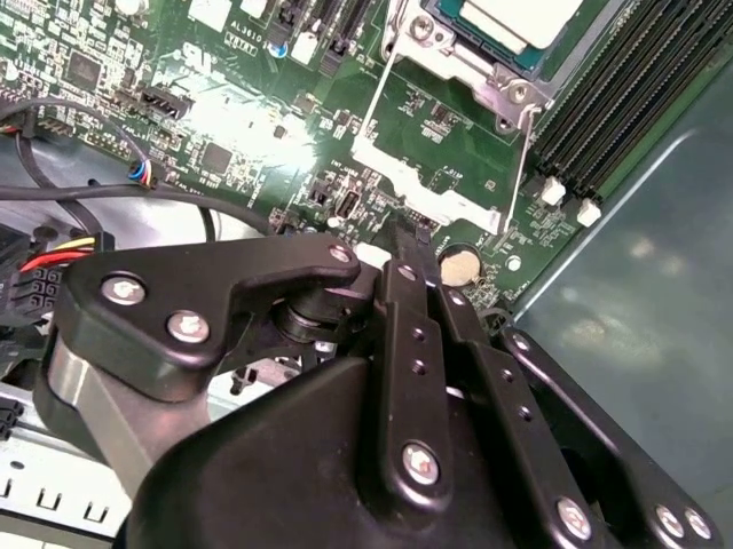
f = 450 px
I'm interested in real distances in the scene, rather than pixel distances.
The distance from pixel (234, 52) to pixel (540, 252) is 16 centimetres.
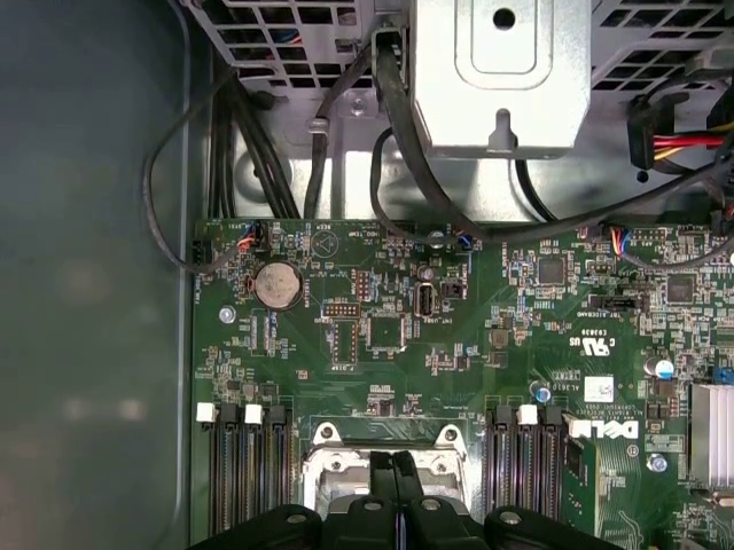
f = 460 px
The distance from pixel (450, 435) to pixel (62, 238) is 17 centimetres.
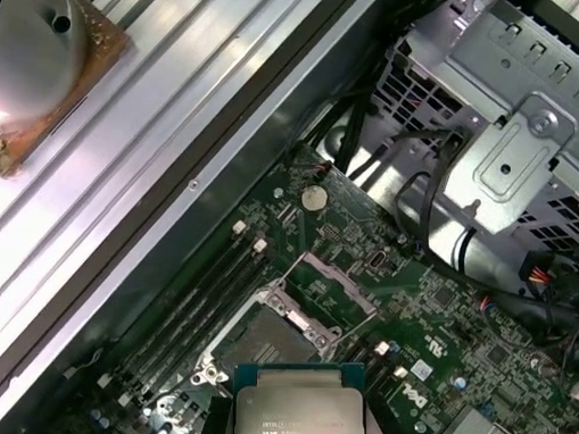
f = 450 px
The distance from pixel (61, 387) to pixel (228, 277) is 14 centimetres.
